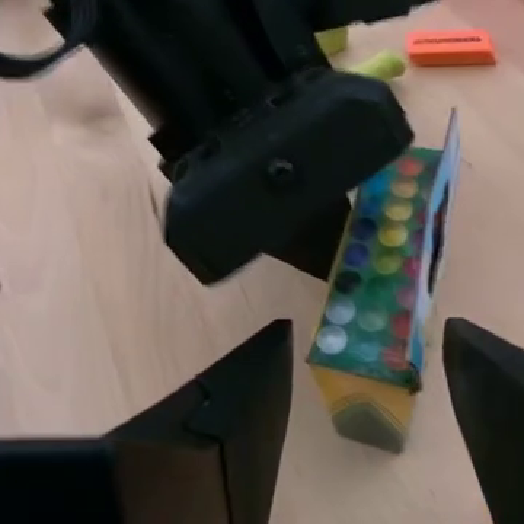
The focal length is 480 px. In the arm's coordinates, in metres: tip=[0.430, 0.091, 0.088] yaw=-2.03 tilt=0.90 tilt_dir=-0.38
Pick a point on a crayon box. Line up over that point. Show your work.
Crayon box: at (386, 297)
Where the gripper would land: (375, 347)
Offset right in the image ≈ 0.003 m
Offset up in the image ≈ 0.014 m
Image right, in the arm's axes = (cos(yaw), sin(yaw)) = (cos(-2.03), sin(-2.03)) = (-0.443, -0.896)
Image up, in the arm's axes = (-sin(yaw), cos(yaw)) = (0.896, -0.443)
Move = offset right × image right + offset up × image up = 0.003 × (-0.443, -0.896) + 0.014 × (0.896, -0.443) = (0.011, -0.009) m
Target = tip + move = (0.430, 0.091) + (0.011, -0.009) = (0.441, 0.082) m
Length of the move = √(0.011² + (-0.009)²) = 0.014 m
Lined up before moving (within 0.02 m)? 0.014 < 0.02, so yes
